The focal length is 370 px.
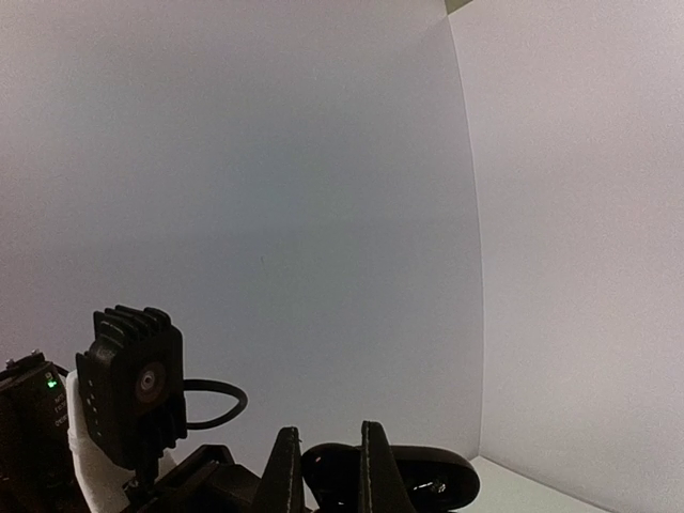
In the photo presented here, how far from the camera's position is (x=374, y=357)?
20.99 inches

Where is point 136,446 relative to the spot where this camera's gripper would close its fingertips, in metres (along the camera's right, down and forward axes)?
(-0.067, 0.012, 0.008)

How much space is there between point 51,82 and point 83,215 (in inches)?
6.97

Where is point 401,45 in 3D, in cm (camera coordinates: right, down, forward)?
(11.9, -37.7, 57.4)

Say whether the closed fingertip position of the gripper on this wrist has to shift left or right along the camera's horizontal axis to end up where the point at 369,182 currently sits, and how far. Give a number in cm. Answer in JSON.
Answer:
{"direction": "right", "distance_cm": 5.1}

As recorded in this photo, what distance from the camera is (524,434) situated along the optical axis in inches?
22.37

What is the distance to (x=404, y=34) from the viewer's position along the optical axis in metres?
0.579

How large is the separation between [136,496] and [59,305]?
12.56 inches

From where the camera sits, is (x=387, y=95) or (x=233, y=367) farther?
(x=387, y=95)

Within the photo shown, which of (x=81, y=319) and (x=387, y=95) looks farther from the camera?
(x=387, y=95)

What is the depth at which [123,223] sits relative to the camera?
1.222ft

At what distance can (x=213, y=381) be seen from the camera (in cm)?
41.8

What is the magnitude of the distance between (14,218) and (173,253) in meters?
0.204

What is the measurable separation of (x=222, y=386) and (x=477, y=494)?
15.31 inches

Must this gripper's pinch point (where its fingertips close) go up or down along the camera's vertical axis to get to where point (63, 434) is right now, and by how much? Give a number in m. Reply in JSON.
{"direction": "down", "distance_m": 0.040}

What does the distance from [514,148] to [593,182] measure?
160 millimetres

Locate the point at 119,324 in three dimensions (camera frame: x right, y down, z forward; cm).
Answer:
(-7.0, 2.2, 10.5)

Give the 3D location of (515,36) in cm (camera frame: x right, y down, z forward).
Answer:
(31.8, -38.7, 51.3)

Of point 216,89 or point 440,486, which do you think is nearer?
point 440,486

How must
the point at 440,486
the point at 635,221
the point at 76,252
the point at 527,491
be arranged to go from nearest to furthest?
the point at 440,486 → the point at 76,252 → the point at 635,221 → the point at 527,491

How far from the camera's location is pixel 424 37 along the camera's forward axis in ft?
1.983

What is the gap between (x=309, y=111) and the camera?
0.487 metres

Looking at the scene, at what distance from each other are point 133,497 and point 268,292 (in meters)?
0.348

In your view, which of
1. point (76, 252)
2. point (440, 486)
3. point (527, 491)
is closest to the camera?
point (440, 486)

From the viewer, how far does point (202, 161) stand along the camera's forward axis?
1.370 ft

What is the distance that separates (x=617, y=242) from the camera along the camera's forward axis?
1.363ft

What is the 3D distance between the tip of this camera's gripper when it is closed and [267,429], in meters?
0.409
